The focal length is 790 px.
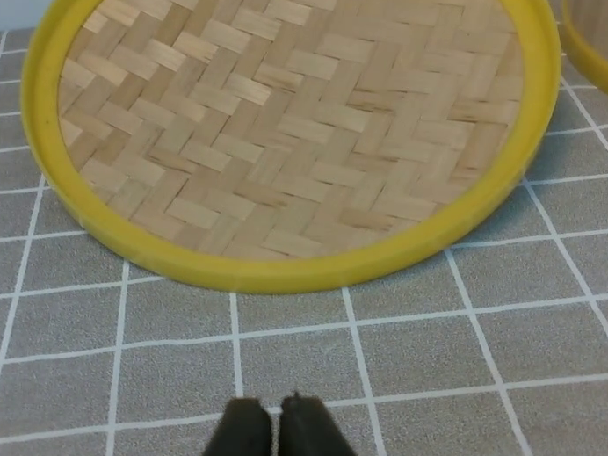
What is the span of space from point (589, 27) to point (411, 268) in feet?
0.634

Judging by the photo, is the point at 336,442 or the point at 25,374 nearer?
the point at 336,442

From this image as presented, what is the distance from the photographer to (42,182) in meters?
0.399

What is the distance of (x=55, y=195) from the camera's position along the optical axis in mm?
391

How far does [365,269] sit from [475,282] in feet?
0.150

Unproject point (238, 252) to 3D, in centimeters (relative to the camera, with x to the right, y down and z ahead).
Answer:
(-2.8, 1.1, 34.2)

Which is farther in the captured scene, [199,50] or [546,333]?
[199,50]

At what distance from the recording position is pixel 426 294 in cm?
32.6

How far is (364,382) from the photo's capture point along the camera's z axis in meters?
0.291

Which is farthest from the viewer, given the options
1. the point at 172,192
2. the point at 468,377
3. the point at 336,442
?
the point at 172,192

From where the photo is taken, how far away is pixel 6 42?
0.524 metres

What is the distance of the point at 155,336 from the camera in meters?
0.313

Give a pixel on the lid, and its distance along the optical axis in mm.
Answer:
(298, 107), 396 mm

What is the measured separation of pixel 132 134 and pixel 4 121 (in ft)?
0.348

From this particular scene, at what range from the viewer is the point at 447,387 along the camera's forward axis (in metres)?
0.289

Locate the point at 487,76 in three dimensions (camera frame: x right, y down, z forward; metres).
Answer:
(0.086, -0.072, 0.386)

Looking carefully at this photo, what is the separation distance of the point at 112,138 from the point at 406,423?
20.2cm

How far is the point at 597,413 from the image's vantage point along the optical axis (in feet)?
0.915
